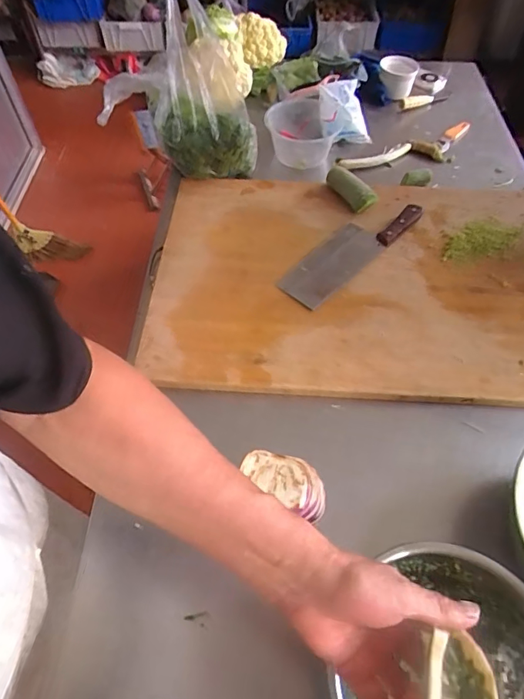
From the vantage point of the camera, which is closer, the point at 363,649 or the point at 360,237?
the point at 363,649

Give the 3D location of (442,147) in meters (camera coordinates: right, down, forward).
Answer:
(0.422, -0.473, 1.084)

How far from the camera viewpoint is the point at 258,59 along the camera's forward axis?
1234 millimetres

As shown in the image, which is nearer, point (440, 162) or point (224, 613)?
point (224, 613)

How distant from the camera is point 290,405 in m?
0.716

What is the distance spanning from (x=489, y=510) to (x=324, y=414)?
0.251 m

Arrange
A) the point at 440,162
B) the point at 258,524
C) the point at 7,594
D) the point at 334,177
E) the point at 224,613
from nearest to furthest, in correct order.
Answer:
the point at 7,594, the point at 258,524, the point at 224,613, the point at 334,177, the point at 440,162

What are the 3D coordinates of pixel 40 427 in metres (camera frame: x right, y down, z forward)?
(-0.169, 0.060, 0.354)

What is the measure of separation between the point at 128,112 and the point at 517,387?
2158 millimetres

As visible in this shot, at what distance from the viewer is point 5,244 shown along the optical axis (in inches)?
10.80

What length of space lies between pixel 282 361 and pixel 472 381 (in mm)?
290

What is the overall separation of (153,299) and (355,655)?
0.596 meters

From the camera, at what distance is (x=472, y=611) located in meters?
0.362

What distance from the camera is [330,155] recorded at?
1121 mm

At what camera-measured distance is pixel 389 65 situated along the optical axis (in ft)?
3.879

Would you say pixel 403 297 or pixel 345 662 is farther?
pixel 403 297

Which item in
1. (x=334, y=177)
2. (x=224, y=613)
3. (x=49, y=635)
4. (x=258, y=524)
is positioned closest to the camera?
(x=258, y=524)

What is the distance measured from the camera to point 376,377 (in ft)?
2.328

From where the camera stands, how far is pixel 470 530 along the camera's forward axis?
607 millimetres

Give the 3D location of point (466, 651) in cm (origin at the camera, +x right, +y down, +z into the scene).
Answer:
(15.7, 23.1, 35.6)

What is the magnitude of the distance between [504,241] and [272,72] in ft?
2.360

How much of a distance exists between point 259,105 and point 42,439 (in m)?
1.198

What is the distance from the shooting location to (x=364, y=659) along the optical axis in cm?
36.5
